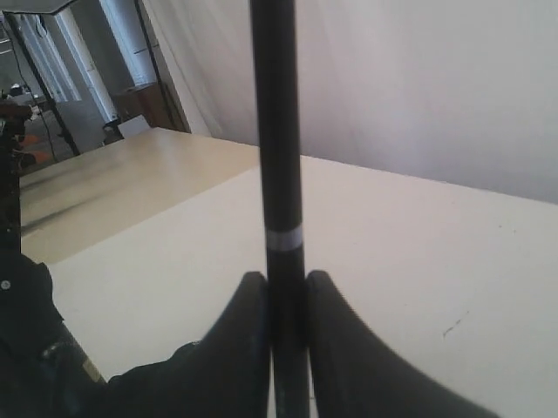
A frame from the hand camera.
How far into the scene is the handle seen at (276, 131), counting from the camera? In cm, please. Leave out the unit.

8.8

Camera distance of the spot at (175, 320)? In cm, please. Leave out the unit.

60.1

nearer the camera? the spot at (474, 78) or the spot at (195, 151)

spot at (474, 78)

If I'm looking through this camera, how far away is the spot at (345, 391)? In cm, please. Leave out the unit.

6.5

Please tell me whether the spot at (306, 33) or the spot at (124, 142) is farther from the camera.

spot at (124, 142)

